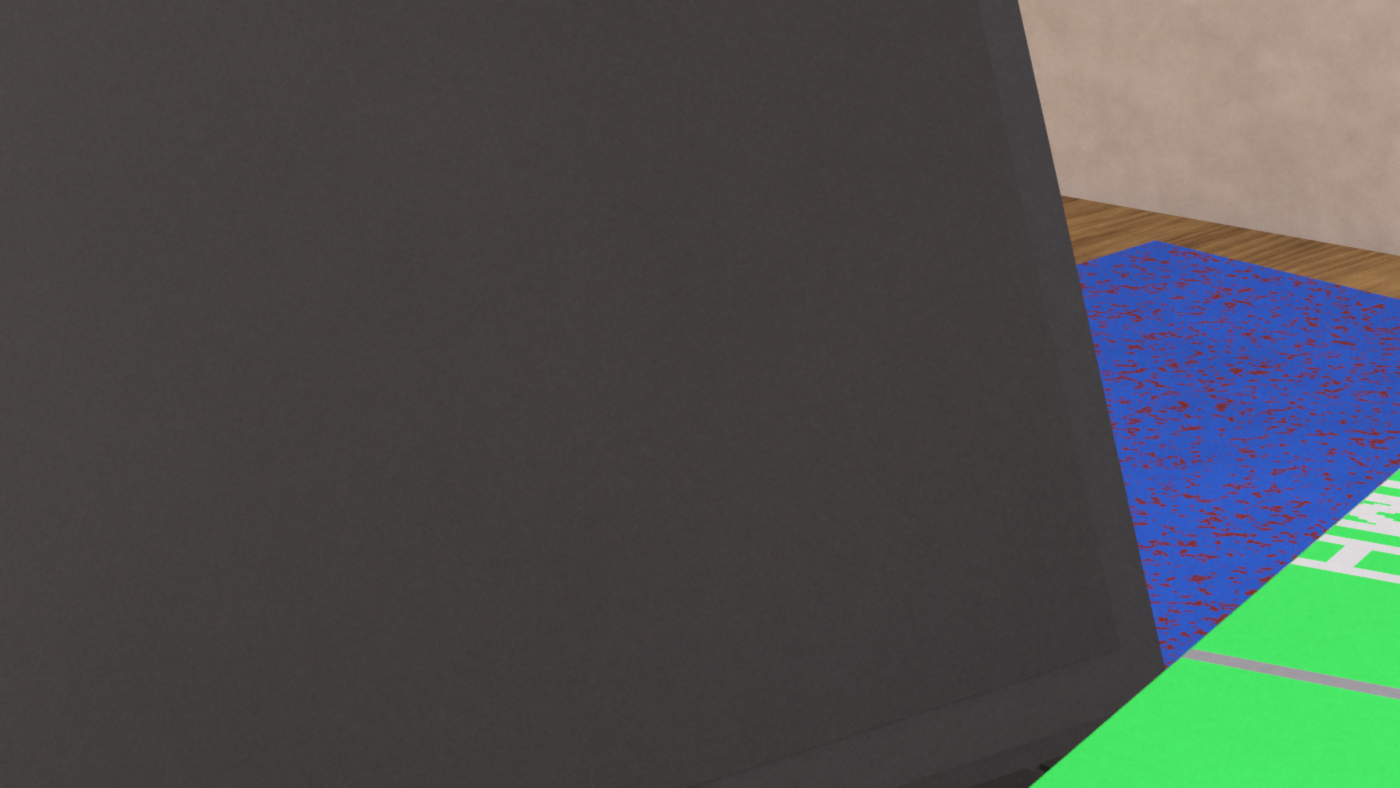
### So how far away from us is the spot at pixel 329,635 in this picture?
~60.4 centimeters

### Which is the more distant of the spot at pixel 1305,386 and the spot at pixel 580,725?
The spot at pixel 1305,386

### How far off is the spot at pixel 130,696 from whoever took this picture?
~58.3 centimeters

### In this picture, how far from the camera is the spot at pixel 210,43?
~60.3 centimeters

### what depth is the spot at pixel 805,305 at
~66.6 centimeters

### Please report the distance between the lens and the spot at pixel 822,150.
~67.2 centimeters

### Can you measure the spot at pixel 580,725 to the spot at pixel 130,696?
~7.3 centimeters

